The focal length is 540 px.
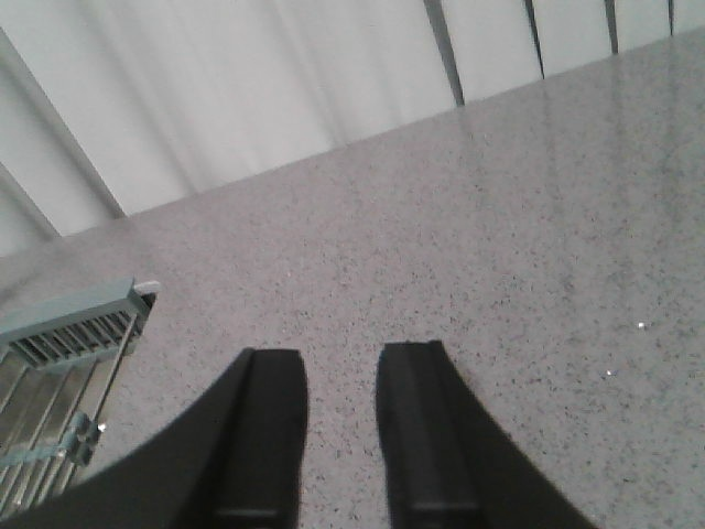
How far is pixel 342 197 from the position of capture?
1.997ft

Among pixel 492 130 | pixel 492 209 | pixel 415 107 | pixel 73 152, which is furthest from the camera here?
pixel 73 152

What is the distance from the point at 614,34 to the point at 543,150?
19.9cm

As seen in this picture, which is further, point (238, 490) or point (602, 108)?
point (602, 108)

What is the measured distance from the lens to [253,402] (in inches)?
3.67

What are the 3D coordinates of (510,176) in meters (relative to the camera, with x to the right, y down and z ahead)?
(0.165, -0.062, 0.523)

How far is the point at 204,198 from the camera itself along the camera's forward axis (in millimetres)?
740

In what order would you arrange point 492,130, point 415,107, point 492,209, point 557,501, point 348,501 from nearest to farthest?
point 557,501, point 348,501, point 492,209, point 492,130, point 415,107

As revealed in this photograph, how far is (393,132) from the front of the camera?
0.69 meters

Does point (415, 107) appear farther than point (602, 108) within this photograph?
Yes

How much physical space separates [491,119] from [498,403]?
1.214 ft

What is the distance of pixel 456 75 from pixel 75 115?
0.48 m

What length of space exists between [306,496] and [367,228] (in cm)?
26.8

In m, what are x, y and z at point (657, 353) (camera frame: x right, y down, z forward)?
(0.195, 0.069, 0.335)

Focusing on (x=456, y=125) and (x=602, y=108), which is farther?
(x=456, y=125)

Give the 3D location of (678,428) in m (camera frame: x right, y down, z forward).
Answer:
(0.185, 0.102, 0.298)

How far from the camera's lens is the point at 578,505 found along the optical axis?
0.944 ft

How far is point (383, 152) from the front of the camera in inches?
25.63

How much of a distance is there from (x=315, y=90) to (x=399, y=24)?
0.439ft

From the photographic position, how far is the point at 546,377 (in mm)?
350

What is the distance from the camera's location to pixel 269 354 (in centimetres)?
10.8

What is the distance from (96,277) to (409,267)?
0.42 metres

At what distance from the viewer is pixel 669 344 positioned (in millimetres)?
337
